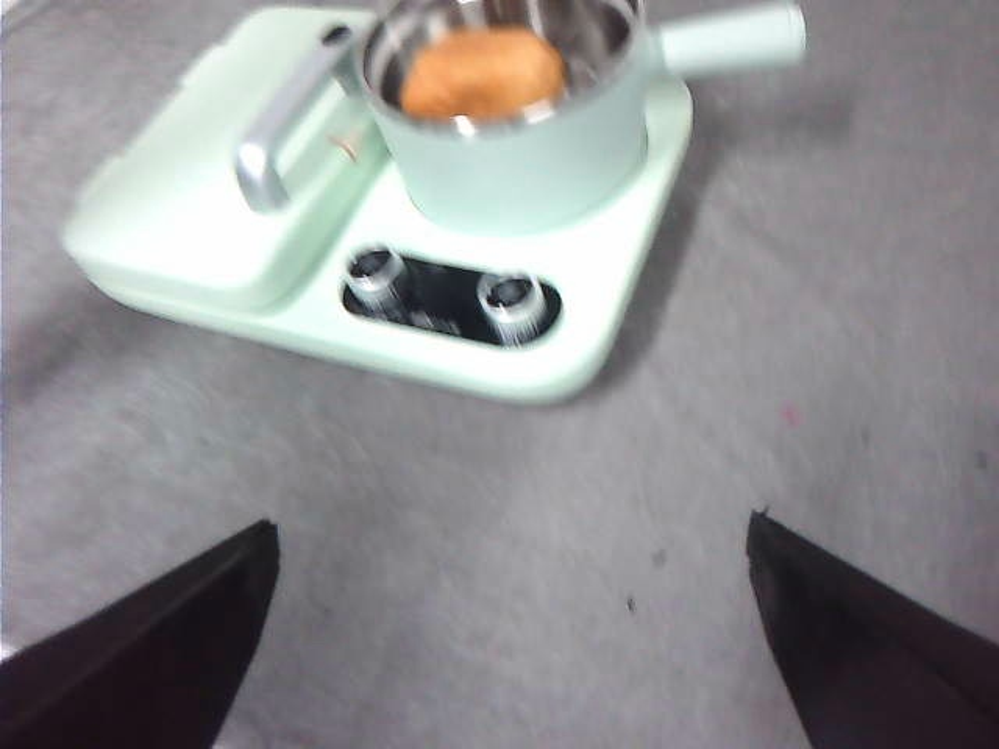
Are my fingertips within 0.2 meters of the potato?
no
